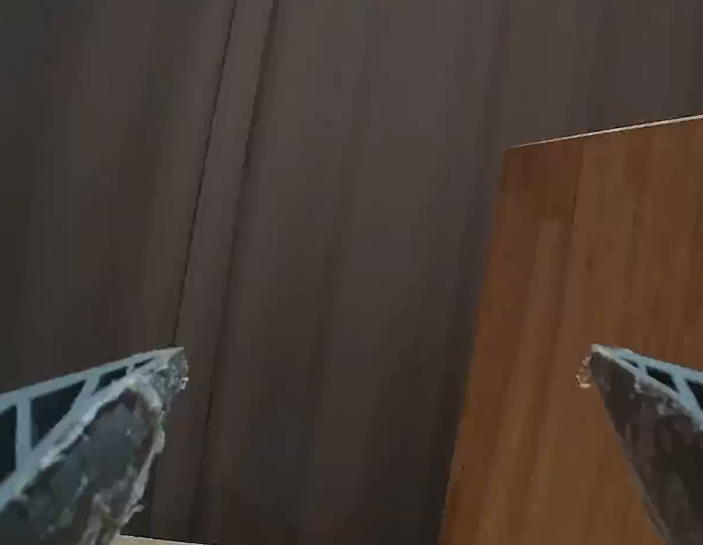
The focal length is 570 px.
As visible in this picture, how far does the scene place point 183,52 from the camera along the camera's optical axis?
0.973 m

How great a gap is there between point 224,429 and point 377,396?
0.284 m

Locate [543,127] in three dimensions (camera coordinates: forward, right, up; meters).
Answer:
(1.105, 0.392, 0.292)

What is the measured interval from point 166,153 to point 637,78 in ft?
3.177

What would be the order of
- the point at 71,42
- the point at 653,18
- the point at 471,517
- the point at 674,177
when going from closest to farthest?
the point at 674,177, the point at 471,517, the point at 71,42, the point at 653,18

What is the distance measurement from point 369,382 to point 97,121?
0.675 m

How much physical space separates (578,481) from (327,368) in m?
0.752

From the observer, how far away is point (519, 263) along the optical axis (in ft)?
1.508

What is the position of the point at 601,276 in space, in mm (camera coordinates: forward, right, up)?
(351, 159, -5)

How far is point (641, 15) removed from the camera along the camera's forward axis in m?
1.109

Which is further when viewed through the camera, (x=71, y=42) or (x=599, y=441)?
(x=71, y=42)

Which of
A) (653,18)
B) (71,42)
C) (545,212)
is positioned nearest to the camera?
(545,212)

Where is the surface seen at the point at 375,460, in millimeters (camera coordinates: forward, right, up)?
(1102, 44, -359)

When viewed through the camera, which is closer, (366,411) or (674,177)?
(674,177)

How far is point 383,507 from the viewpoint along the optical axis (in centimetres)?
111.1

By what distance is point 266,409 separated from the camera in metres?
1.063

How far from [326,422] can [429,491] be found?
0.250 metres

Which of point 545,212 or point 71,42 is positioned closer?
point 545,212

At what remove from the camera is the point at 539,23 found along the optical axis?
3.586 ft

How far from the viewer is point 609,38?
111.6cm

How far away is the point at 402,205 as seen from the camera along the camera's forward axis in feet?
3.535

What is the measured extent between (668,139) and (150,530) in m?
1.075

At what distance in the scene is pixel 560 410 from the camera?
380mm
